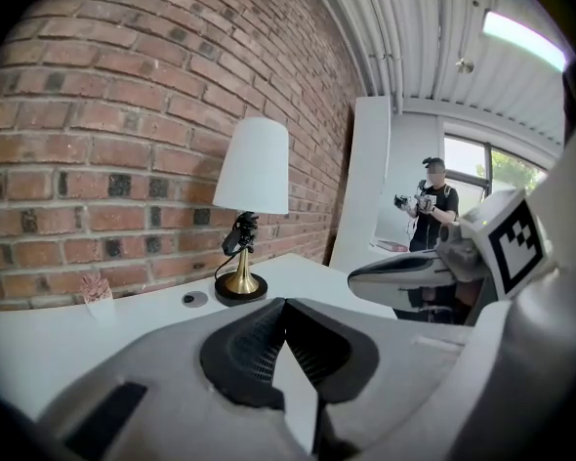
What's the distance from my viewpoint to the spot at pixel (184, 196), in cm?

28

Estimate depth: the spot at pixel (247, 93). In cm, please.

31

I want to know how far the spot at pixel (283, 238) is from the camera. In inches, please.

25

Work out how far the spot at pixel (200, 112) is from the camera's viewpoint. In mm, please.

245

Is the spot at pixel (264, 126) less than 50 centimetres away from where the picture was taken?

Yes.

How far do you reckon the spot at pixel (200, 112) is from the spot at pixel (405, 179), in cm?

248

